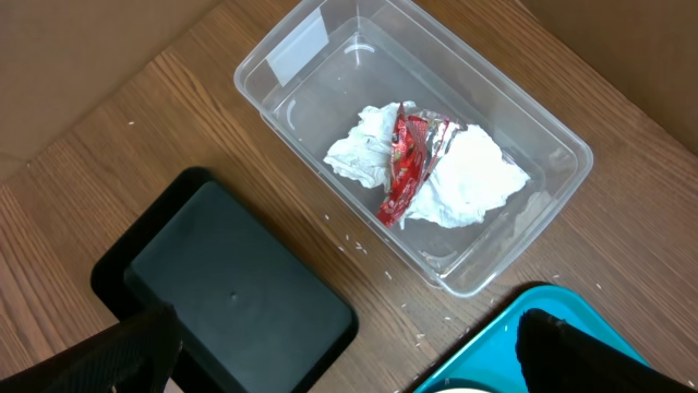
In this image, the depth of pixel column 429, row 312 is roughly 405 mm.
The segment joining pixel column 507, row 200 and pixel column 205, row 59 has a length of 430 mm.
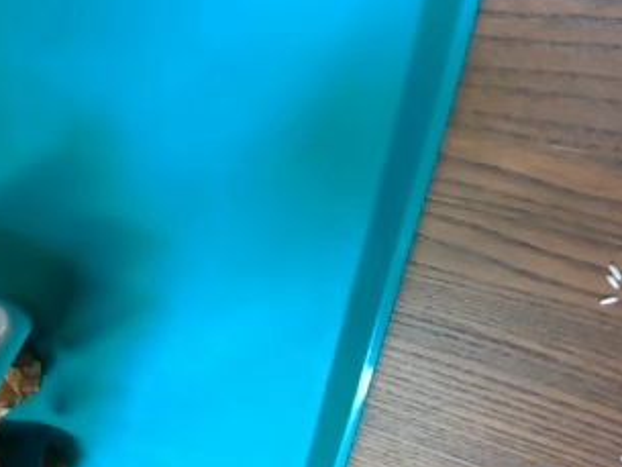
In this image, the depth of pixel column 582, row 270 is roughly 244 mm.
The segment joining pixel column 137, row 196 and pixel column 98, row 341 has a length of 77 mm.
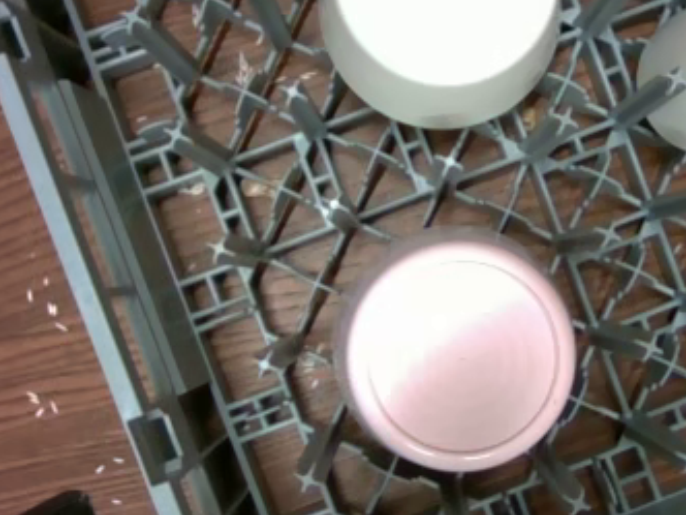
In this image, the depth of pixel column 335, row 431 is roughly 345 mm.
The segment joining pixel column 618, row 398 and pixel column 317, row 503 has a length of 176 mm.
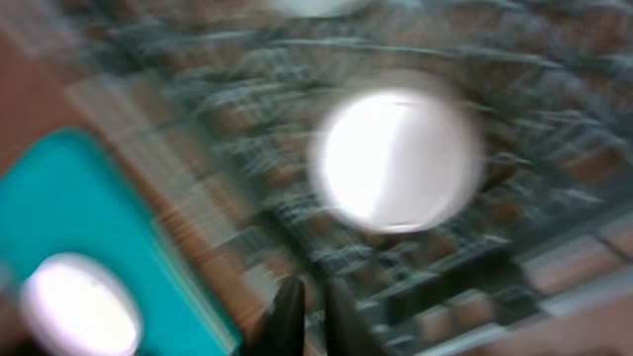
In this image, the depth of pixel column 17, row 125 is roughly 400 mm.
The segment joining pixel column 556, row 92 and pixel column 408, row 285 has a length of 207 mm.
